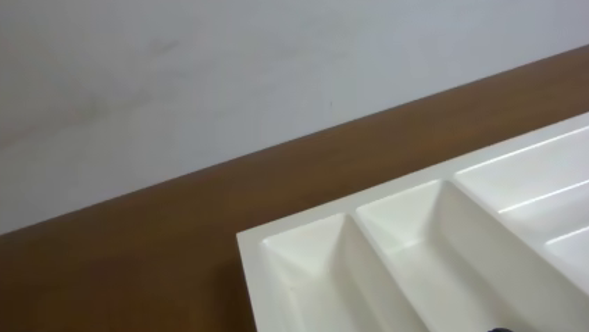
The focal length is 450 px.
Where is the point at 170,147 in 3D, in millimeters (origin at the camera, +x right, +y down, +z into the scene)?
(-166, -24, 594)

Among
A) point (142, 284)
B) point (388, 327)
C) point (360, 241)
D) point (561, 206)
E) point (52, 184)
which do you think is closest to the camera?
point (388, 327)

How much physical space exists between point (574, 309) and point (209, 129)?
456 millimetres

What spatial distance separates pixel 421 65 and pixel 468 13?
85 millimetres

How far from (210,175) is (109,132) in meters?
0.141

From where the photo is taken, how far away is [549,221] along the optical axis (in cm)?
36.3

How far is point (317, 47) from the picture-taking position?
1.917ft

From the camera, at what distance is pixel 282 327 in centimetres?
26.8

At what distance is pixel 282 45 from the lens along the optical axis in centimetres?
57.4

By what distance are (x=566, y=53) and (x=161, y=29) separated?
54.2cm

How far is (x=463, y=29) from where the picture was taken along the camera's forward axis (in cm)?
61.1

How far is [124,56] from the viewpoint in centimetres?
54.3

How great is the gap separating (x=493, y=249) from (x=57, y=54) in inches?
19.94

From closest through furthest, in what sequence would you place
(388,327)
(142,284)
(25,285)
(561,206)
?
(388,327) < (561,206) < (142,284) < (25,285)

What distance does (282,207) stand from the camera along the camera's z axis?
0.476 m

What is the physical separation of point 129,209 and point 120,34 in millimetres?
213

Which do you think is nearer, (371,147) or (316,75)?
(371,147)

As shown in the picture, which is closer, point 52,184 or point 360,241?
point 360,241

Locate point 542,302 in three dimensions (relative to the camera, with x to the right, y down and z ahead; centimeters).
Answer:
(14.6, 8.1, 26.8)

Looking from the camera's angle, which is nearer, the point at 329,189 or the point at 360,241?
the point at 360,241

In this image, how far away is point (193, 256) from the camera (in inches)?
17.23

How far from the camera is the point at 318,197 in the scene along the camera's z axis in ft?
1.558

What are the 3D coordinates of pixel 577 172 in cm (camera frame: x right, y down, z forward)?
(23.7, 0.6, 38.9)
